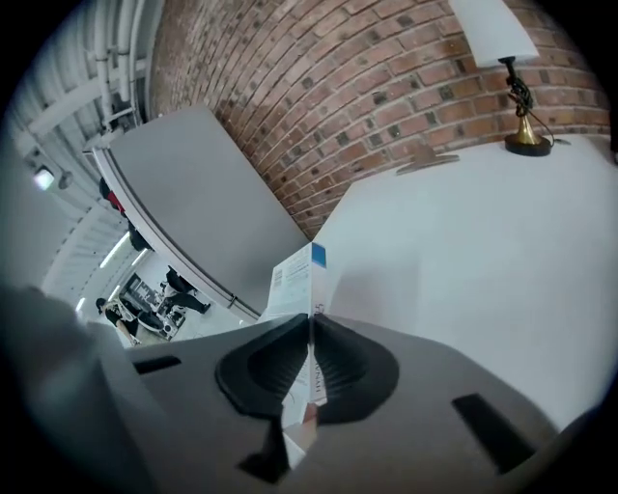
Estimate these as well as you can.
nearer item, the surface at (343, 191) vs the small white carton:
the small white carton
